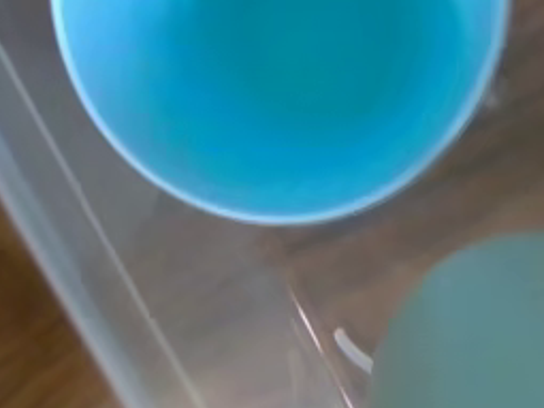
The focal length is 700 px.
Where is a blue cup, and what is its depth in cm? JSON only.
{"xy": [280, 35], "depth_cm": 19.5}
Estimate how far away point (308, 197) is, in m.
0.132
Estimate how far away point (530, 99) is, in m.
0.200
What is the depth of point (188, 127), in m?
0.148
